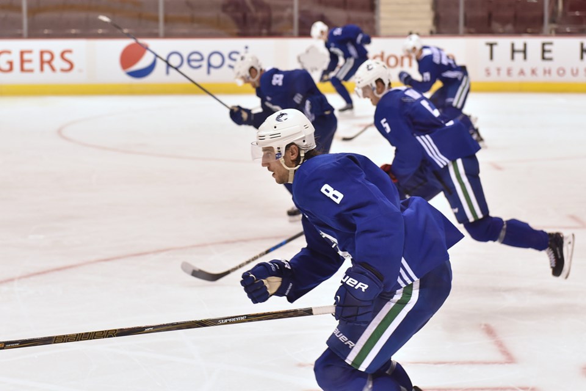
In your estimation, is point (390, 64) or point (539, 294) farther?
point (390, 64)

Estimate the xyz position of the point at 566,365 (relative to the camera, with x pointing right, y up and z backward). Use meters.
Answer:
(0.96, -0.59, -6.23)

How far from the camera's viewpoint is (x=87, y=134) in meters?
18.3

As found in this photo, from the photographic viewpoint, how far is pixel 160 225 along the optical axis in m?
10.6

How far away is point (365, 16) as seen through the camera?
26281mm

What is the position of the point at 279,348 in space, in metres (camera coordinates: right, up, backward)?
(-0.05, -0.56, -6.59)

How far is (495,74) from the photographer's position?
82.4 ft

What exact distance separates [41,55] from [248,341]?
721 inches

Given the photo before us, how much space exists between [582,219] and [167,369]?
506 centimetres

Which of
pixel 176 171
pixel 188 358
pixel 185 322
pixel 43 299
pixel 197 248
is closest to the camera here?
pixel 185 322

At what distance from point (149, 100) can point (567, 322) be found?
17.3 meters

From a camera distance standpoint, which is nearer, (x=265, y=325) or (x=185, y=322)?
(x=185, y=322)

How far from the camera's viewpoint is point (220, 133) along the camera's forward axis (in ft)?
60.3

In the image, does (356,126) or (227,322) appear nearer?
(227,322)

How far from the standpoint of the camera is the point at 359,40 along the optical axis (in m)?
22.3

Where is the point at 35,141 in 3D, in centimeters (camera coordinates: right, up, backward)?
(-249, 52, -1723)

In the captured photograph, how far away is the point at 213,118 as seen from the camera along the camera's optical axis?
68.1 feet

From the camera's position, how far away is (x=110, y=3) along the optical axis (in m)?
26.2

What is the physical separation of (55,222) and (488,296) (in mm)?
3681

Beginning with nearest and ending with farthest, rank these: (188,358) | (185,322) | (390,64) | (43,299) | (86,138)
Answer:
(185,322), (188,358), (43,299), (86,138), (390,64)

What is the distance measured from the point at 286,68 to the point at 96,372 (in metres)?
19.1

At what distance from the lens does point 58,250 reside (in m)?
9.52

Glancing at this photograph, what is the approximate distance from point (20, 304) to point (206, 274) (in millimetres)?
974
